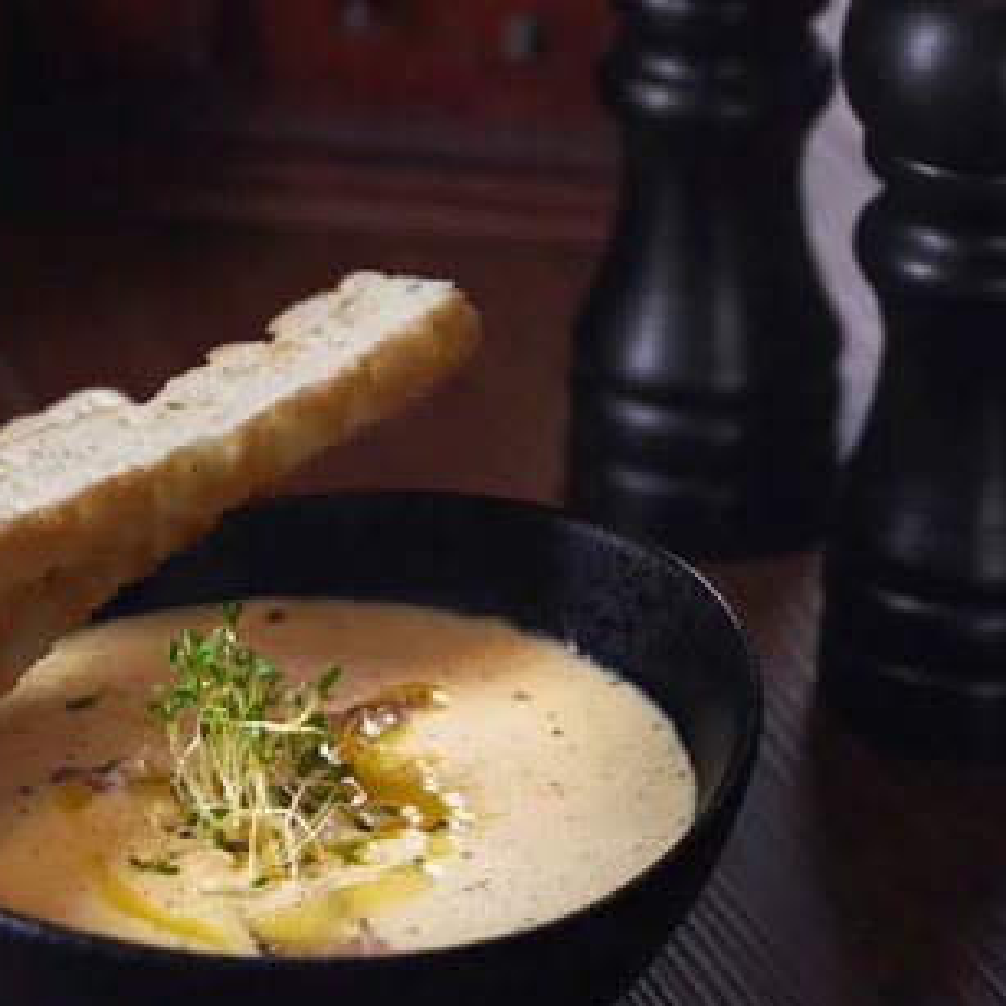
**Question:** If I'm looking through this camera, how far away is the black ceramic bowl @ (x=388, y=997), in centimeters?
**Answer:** 70.0 cm

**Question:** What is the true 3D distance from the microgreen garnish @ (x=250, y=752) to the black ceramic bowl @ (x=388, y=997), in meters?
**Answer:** 0.062 m

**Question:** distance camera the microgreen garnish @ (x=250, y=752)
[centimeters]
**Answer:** 74.6 cm

